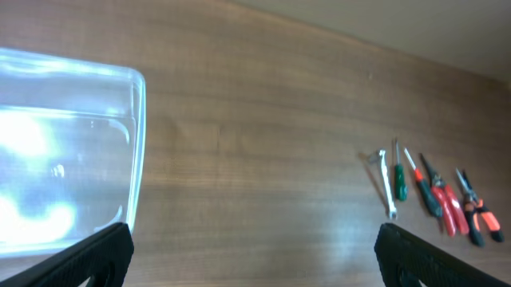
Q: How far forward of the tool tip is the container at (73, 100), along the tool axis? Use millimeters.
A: 266 mm
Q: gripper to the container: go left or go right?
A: left
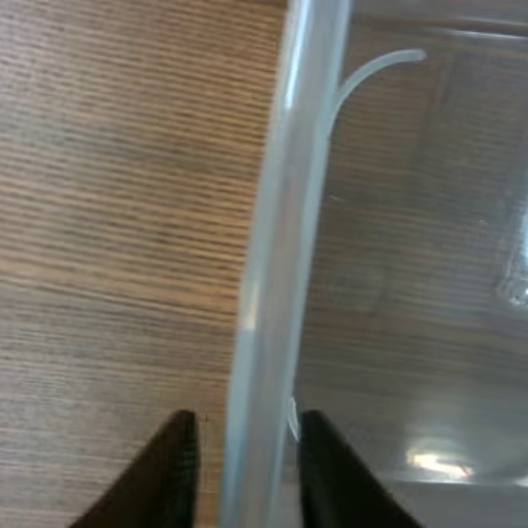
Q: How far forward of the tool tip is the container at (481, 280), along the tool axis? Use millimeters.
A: 75 mm
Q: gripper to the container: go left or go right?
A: right
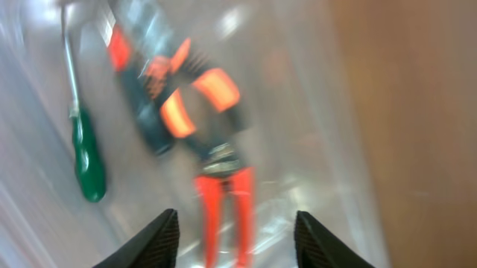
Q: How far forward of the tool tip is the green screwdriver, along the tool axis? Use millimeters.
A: 81 mm
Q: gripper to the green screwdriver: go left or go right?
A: left
